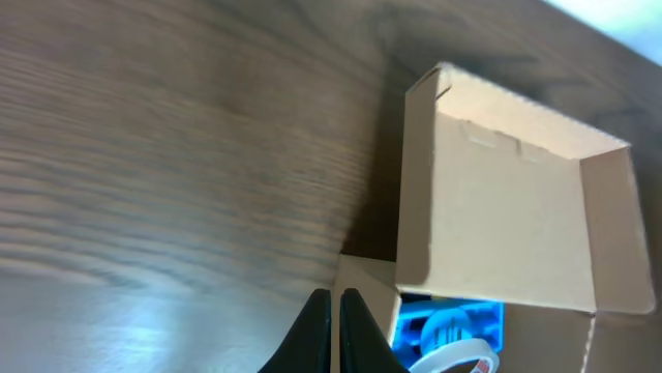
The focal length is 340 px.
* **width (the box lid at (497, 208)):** 5.7 in
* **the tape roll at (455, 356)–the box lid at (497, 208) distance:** 4.8 in
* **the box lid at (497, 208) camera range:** 9.7 in
